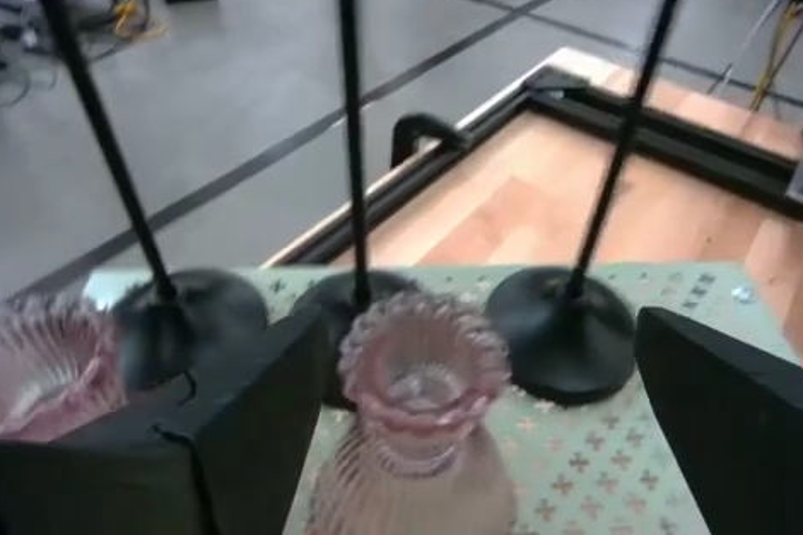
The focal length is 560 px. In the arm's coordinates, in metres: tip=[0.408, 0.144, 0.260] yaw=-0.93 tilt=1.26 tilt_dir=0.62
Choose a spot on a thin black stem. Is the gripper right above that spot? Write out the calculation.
Thin black stem: pixel (638, 118)
Going straight down, the gripper lands at: (470, 406)
Offset right in the picture ≈ 0.052 m
Offset up in the picture ≈ 0.081 m
Picture right, in the arm's axes = (cos(yaw), sin(yaw)) = (cos(-0.93), sin(-0.93)) = (0.598, -0.802)
Picture up, in the arm's axes = (-sin(yaw), cos(yaw)) = (0.802, 0.598)
Move = offset right · picture right + offset up · picture up = 0.052 · (0.598, -0.802) + 0.081 · (0.802, 0.598) = (0.096, 0.007) m
Target = tip + move = (0.408, 0.144) + (0.096, 0.007) = (0.504, 0.151) m
Distance to move = √(0.096² + 0.007²) = 0.096 m
Lined up (within 0.02 m)? 0.096 ≥ 0.02, so no
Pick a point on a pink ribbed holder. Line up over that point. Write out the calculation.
Pink ribbed holder: pixel (17, 382)
Going straight down, the gripper lands at: (470, 406)
Offset right in the picture ≈ -0.104 m
Offset up in the picture ≈ 0.004 m
Picture right, in the arm's axes = (cos(yaw), sin(yaw)) = (cos(-0.93), sin(-0.93)) = (0.598, -0.802)
Picture up, in the arm's axes = (-sin(yaw), cos(yaw)) = (0.802, 0.598)
Move = offset right · picture right + offset up · picture up = -0.104 · (0.598, -0.802) + 0.004 · (0.802, 0.598) = (-0.059, 0.086) m
Target = tip + move = (0.408, 0.144) + (-0.059, 0.086) = (0.349, 0.230) m
Distance to move = √((-0.059)² + 0.086²) = 0.104 m
Lined up already (within 0.02 m)? 0.104 ≥ 0.02, so no
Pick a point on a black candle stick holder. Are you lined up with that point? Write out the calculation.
Black candle stick holder: pixel (564, 320)
Going straight down, the gripper lands at: (470, 406)
Offset right in the picture ≈ 0.048 m
Offset up in the picture ≈ 0.080 m
Picture right, in the arm's axes = (cos(yaw), sin(yaw)) = (cos(-0.93), sin(-0.93)) = (0.598, -0.802)
Picture up, in the arm's axes = (-sin(yaw), cos(yaw)) = (0.802, 0.598)
Move = offset right · picture right + offset up · picture up = 0.048 · (0.598, -0.802) + 0.080 · (0.802, 0.598) = (0.093, 0.009) m
Target = tip + move = (0.408, 0.144) + (0.093, 0.009) = (0.501, 0.153) m
Distance to move = √(0.093² + 0.009²) = 0.093 m
Lined up (within 0.02 m)? 0.093 ≥ 0.02, so no
